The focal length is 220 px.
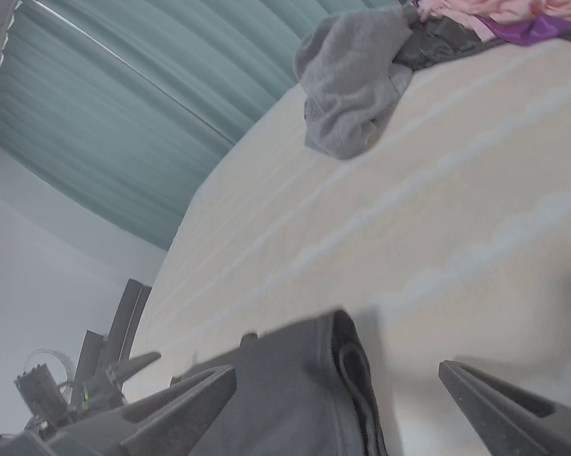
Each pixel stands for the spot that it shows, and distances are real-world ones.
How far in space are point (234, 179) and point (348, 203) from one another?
0.537 metres

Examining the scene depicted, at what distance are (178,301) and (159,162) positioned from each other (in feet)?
5.275

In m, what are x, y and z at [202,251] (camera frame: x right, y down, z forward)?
(-0.197, 0.052, 0.524)

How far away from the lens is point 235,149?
120.8cm

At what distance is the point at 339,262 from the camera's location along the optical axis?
167 mm

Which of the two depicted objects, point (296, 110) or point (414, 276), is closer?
point (414, 276)

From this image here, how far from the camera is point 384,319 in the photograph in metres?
0.115

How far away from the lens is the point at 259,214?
0.352 m

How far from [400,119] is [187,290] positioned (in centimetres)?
49.2

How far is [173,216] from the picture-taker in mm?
2146

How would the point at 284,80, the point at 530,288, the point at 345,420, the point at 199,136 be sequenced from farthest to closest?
the point at 199,136
the point at 284,80
the point at 345,420
the point at 530,288

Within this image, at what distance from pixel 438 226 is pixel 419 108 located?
6.09 inches

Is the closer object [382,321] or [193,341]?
[382,321]

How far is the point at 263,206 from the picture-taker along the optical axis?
358mm

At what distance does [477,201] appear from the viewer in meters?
0.103

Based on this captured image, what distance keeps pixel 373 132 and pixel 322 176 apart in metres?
0.077

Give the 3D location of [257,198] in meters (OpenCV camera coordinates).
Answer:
(-0.049, -0.052, 0.403)

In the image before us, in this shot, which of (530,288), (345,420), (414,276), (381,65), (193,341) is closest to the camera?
(530,288)

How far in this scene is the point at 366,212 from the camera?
17.4 centimetres

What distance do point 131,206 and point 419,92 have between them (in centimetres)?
248.3

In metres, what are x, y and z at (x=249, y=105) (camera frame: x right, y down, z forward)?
(-0.250, -0.788, 1.392)

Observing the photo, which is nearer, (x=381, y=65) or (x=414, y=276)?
(x=414, y=276)

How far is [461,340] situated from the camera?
0.248ft
